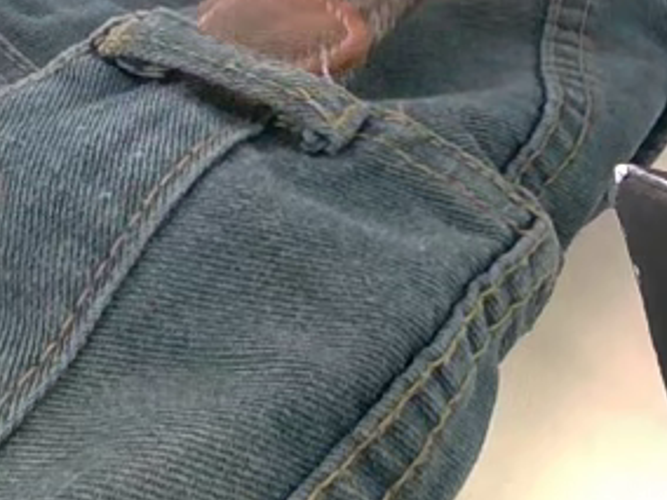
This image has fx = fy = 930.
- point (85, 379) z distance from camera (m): 0.130
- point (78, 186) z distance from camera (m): 0.155
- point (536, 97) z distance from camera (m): 0.212
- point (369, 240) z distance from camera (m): 0.162
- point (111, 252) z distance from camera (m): 0.150
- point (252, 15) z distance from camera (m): 0.192
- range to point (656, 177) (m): 0.098
